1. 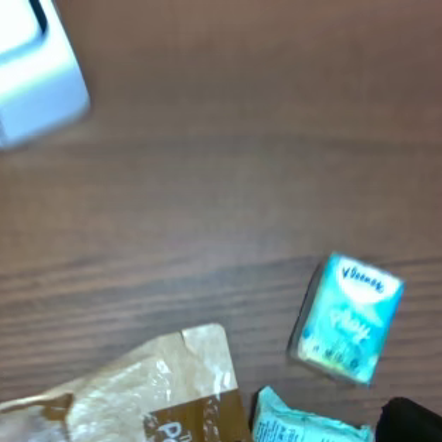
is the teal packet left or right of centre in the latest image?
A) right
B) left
A

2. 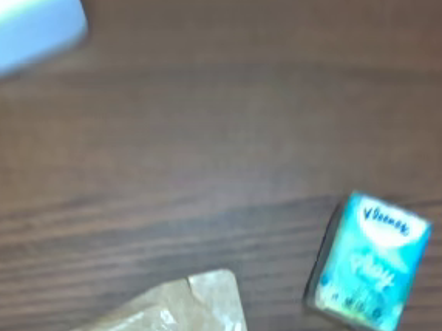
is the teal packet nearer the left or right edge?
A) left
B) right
B

